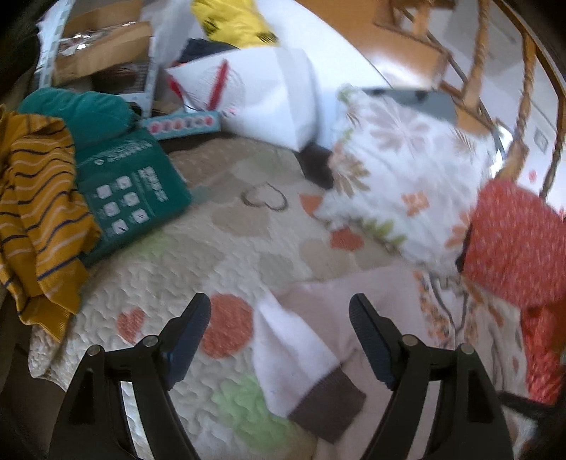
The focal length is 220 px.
Question: Which of these two is further from the camera: the brown cuff at pixel column 327, row 406, the spot at pixel column 256, row 183? Tell me briefly.
Answer: The spot at pixel column 256, row 183 lies farther out.

Question: Roughly how far is the heart-patterned quilt at pixel column 198, row 255 from the green package at pixel column 130, row 191 in the actual scene? Tell me briefly.
Answer: About 0.162 metres.

Question: depth of the floral pillow at pixel column 399, row 184
Use a full sentence.
Answer: The camera is 0.459 metres from the floral pillow at pixel column 399, row 184.

Question: Between the pale pink garment at pixel column 318, row 311 and the white paper bag at pixel column 261, row 95, what's the distance? Tell me briefly.
Answer: 0.538 metres

Question: Tell me the distance between the camera and the heart-patterned quilt at pixel column 198, row 255. Tell me briefly.
Answer: I'd say 0.318 metres.

Question: Distance between the brown cuff at pixel column 327, row 406 and the floral pillow at pixel column 399, row 184 please
Tell me briefly.
Answer: Roughly 0.480 metres in a straight line.

